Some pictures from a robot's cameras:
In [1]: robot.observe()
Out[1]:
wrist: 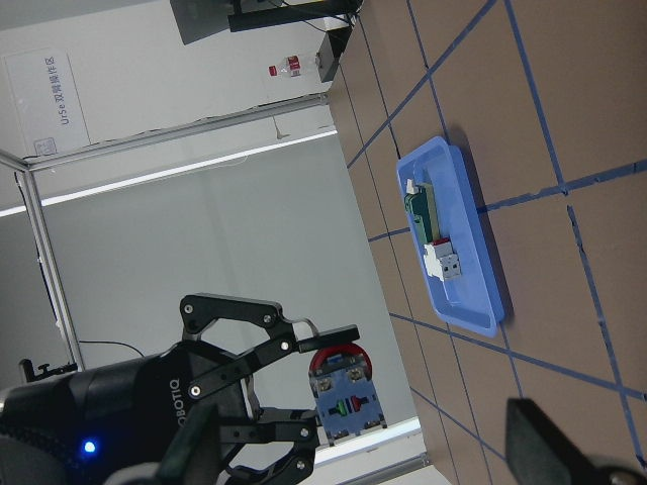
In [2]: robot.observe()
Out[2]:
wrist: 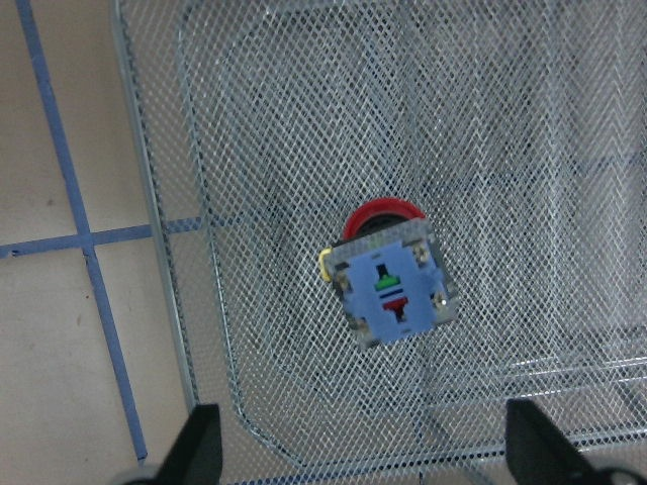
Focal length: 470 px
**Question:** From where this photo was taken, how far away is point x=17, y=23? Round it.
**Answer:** 1 foot

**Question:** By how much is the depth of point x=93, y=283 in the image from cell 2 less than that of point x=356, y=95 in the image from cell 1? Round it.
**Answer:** 3 feet

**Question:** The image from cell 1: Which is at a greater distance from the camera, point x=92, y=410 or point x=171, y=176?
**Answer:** point x=171, y=176

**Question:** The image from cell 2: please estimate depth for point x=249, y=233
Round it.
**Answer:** 1 foot

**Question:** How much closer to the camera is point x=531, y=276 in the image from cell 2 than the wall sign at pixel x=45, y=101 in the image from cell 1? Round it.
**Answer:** 7 feet

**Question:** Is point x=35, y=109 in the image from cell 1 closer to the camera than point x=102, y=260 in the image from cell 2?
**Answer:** no

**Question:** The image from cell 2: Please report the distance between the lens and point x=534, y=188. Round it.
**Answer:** 1 foot

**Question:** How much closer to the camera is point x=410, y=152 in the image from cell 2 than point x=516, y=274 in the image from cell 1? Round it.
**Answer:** 1 foot

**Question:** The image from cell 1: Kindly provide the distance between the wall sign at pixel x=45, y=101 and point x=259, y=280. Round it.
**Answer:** 5 feet

